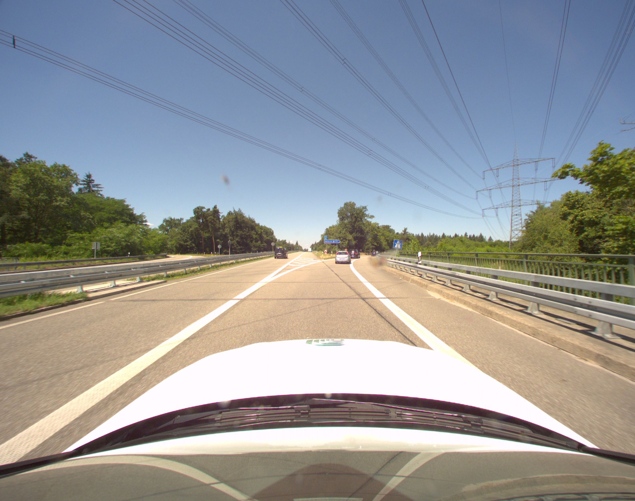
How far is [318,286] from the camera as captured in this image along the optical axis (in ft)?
33.3

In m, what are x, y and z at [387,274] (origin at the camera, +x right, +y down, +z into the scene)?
(4.13, 1.58, 14.91)

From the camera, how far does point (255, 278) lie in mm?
12914

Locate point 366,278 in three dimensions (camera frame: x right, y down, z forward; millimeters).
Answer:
(2336, 1561, 12576)

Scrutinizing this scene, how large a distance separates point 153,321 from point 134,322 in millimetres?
362

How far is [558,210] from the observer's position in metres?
32.0

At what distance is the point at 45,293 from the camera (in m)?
6.71

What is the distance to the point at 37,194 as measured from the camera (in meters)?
33.3

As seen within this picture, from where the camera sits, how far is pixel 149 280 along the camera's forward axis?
11288 mm

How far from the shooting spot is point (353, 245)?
238 feet

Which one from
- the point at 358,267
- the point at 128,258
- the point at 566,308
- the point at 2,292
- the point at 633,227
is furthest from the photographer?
the point at 128,258

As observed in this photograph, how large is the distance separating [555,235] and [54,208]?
63.6 m

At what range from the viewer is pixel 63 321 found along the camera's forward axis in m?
5.18

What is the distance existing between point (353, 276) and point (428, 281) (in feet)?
15.3

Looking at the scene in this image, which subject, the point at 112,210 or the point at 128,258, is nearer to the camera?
the point at 128,258

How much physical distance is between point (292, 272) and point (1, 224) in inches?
1676

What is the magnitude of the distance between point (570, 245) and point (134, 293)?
33.8 metres

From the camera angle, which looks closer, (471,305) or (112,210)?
(471,305)

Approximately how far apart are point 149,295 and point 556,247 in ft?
103

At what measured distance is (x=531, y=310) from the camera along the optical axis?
198 inches

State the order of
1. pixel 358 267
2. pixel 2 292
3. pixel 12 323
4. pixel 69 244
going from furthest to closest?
pixel 69 244 → pixel 358 267 → pixel 2 292 → pixel 12 323

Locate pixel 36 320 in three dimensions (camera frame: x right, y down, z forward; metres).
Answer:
(-6.26, 1.56, 5.22)

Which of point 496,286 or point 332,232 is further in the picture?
point 332,232
